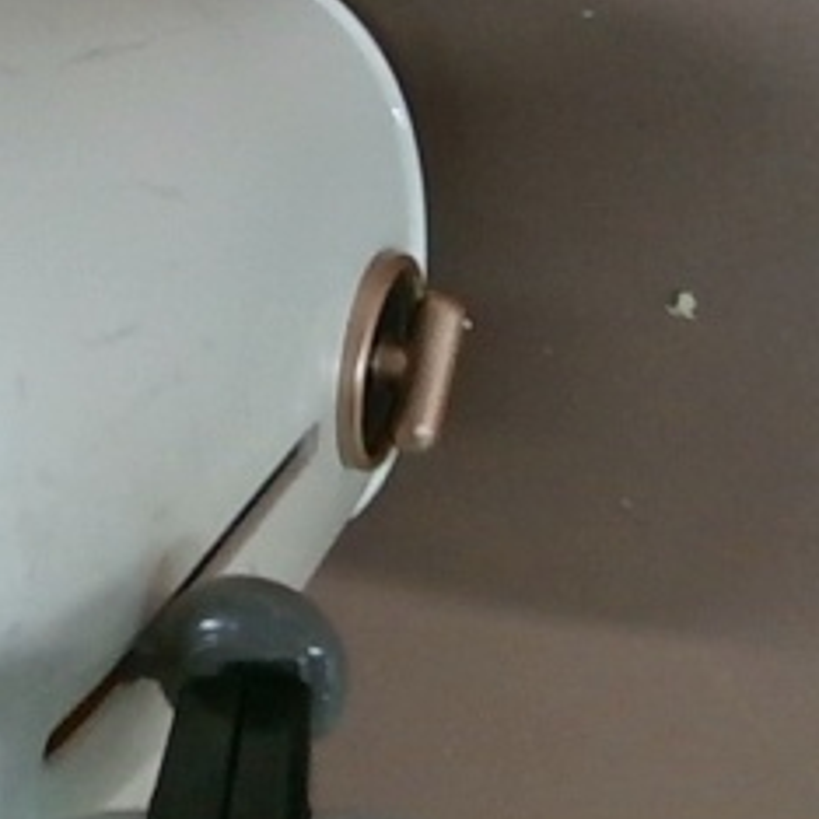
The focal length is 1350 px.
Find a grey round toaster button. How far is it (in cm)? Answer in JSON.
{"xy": [246, 642], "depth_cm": 15.7}
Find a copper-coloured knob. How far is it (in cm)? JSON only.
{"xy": [400, 365], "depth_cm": 23.9}
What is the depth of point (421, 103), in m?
0.266
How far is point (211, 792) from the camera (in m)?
0.129
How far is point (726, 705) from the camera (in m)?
0.293
